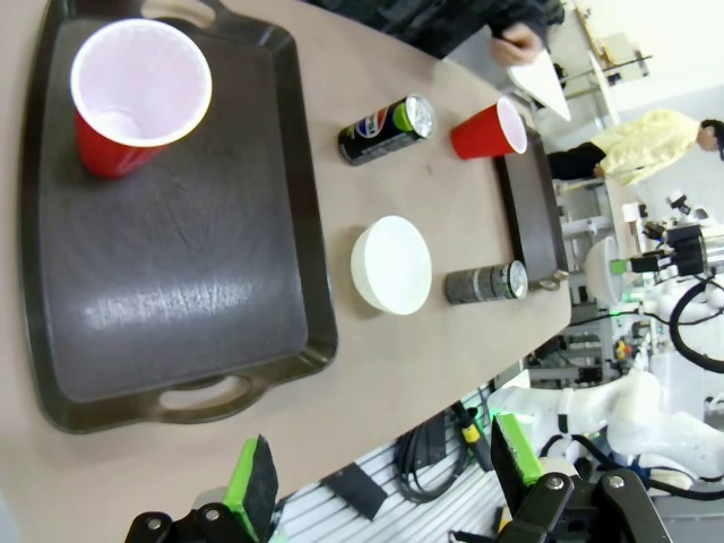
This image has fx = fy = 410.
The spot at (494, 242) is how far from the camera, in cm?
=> 73.6
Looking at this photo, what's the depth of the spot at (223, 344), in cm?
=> 34.8
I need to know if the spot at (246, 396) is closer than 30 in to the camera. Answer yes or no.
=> Yes.
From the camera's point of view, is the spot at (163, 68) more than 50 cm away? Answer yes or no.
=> No.
